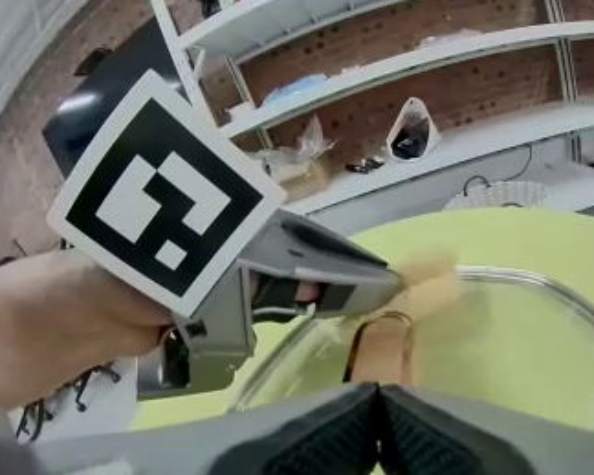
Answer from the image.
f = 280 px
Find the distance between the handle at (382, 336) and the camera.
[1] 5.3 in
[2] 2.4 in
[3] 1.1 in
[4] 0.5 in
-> [1] 5.3 in
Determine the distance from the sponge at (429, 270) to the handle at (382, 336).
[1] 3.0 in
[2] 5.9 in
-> [1] 3.0 in
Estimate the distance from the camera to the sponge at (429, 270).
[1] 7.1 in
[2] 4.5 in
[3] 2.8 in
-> [1] 7.1 in
